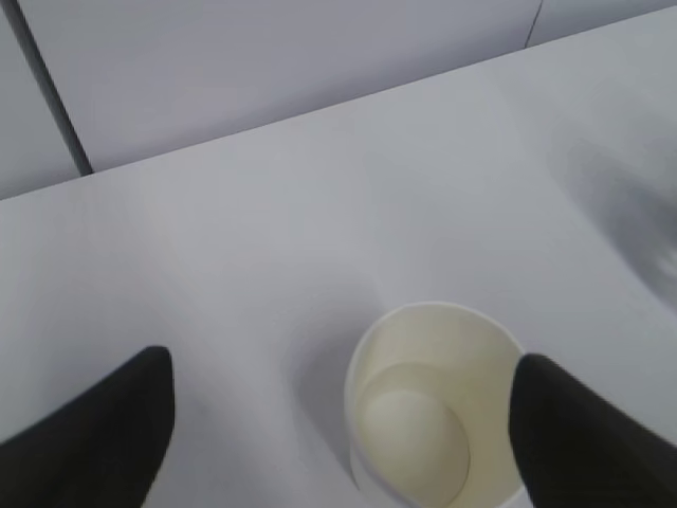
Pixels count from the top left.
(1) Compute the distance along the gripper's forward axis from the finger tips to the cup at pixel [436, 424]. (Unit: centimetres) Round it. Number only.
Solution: 11
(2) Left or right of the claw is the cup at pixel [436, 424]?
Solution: right
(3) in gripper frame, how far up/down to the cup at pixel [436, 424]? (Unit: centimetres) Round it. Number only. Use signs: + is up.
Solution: -11
